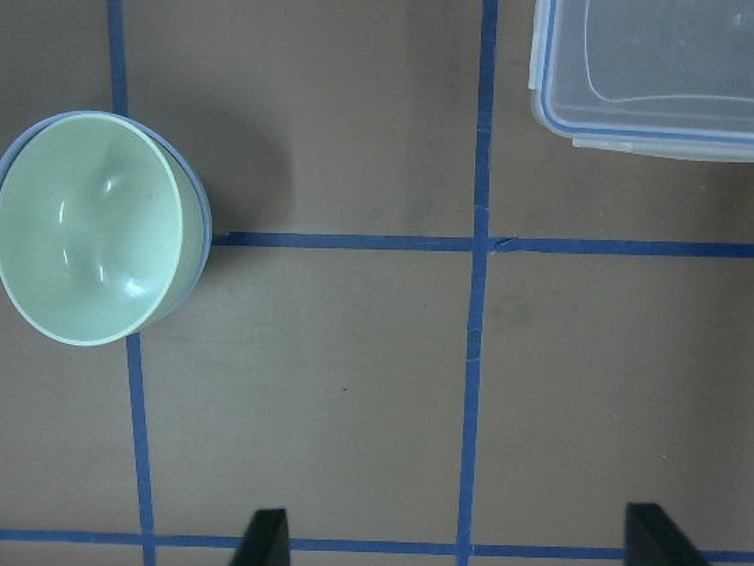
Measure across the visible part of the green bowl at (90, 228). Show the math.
Actual span: about 13.5 cm
Edges: (44, 119), (147, 325)
Span in pixels = sqrt((147 - 44)^2 + (325 - 119)^2) = 230 px
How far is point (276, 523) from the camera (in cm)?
14.0
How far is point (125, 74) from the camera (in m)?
0.422
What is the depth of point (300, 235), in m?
0.443
